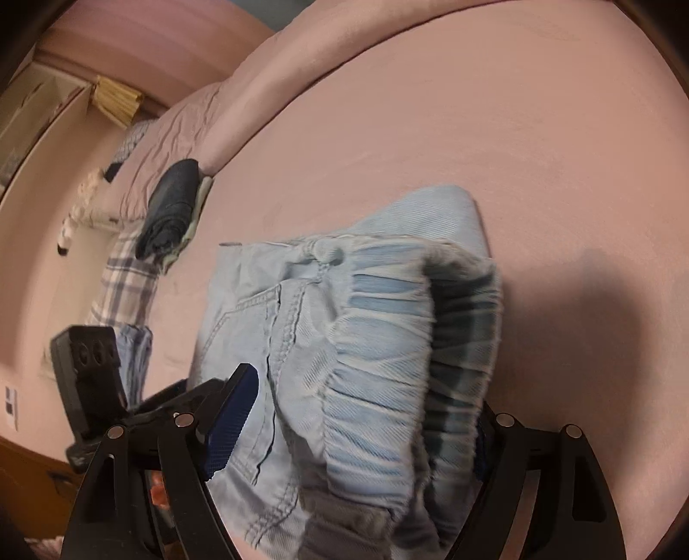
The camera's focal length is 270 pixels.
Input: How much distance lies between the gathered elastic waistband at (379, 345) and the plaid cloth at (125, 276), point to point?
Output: Approximately 0.89 metres
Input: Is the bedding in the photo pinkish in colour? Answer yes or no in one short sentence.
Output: Yes, the bedding is pinkish.
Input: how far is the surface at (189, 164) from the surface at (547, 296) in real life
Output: Approximately 0.72 metres
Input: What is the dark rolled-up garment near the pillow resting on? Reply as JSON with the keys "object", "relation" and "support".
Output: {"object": "dark rolled-up garment", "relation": "on", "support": "bed"}
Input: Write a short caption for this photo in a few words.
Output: Gripper handling light blue denim on a bed
